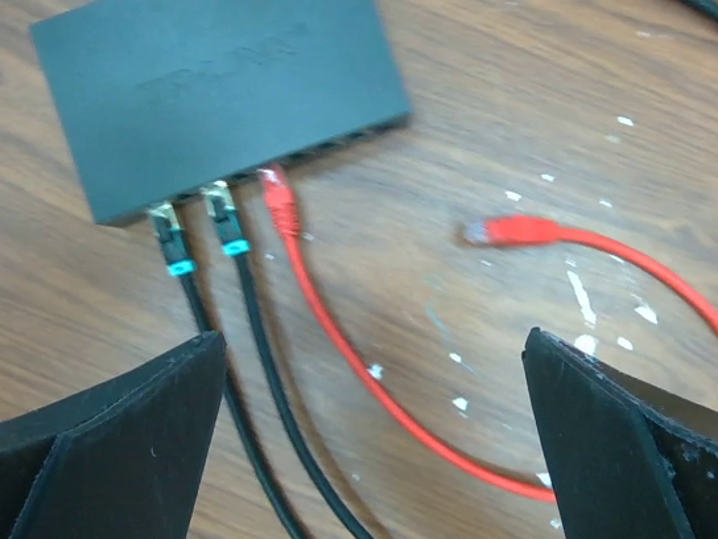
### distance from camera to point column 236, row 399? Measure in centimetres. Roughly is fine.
About 27 cm.

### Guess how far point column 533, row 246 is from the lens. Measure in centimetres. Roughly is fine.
Close to 26 cm.

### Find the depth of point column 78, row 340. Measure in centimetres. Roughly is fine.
Roughly 28 cm from the viewpoint.

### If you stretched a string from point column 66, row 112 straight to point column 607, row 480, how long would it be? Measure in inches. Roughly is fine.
Somewhere around 10 in.

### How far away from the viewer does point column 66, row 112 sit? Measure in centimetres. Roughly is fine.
I'd say 25 cm.

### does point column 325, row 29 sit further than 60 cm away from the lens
No.

